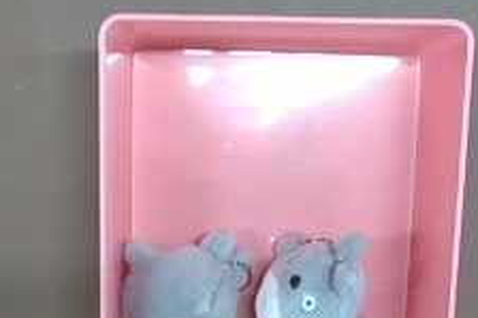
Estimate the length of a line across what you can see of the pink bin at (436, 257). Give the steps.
True size ≈ 24.8 cm
Edges: (102, 249), (458, 255)
Apparent size = √((458 − 102)² + (255 − 249)²) = 356 px
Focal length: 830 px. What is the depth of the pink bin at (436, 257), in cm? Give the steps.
Depth = focal length × true size / apparent size = 830 × 24.8 / 356 = 57.8 cm
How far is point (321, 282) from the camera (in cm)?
58.1
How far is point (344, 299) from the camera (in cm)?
57.9
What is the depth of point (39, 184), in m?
0.65
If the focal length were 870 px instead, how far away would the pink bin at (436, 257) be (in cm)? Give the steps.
Depth = focal length × true size / apparent size = 870 × 24.8 / 356 = 60.6 cm
